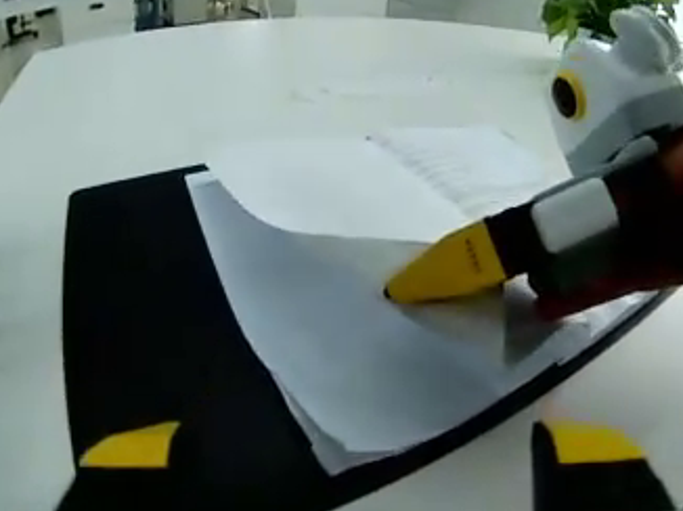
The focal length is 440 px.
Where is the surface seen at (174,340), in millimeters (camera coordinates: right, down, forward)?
(-96, 50, 240)

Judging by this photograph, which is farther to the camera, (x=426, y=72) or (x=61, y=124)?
(x=426, y=72)

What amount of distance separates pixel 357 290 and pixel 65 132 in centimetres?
41.1

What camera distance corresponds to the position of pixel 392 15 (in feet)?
11.210

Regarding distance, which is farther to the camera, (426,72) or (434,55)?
(434,55)

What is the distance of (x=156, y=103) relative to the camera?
1.697 feet

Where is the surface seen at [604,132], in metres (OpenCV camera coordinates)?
(0.127, -0.058, 0.180)

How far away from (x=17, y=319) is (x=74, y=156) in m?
0.232

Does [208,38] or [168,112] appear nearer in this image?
[168,112]

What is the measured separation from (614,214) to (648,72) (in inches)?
3.25

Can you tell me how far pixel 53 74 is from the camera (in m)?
0.628

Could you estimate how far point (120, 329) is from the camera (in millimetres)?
241

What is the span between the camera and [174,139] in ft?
1.435

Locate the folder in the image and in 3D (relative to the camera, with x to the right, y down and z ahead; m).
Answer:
(139,290), at (-0.132, 0.024, 0.267)

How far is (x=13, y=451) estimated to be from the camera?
6.56 inches

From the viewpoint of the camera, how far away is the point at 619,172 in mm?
155

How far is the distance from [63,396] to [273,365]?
122mm

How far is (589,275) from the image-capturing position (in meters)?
0.180
